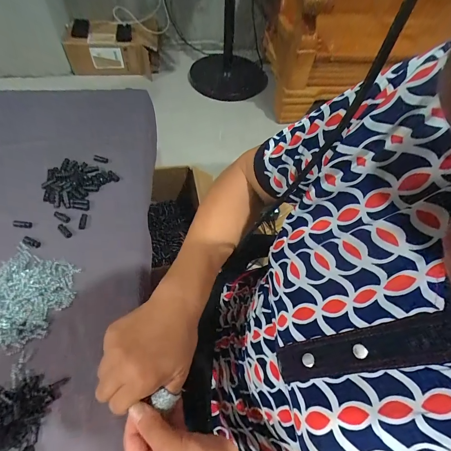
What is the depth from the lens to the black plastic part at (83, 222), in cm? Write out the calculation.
Opposite edges: (84, 213), (81, 229)
Physical span parallel to the image plane ≈ 2.6 cm
Span in pixels = √((84 − 81)² + (229 − 213)²) = 16 px
Focal length ≈ 280 px
Depth = focal length × physical span ÷ span in pixels = 280 × 2.6 ÷ 16 = 45.5 cm
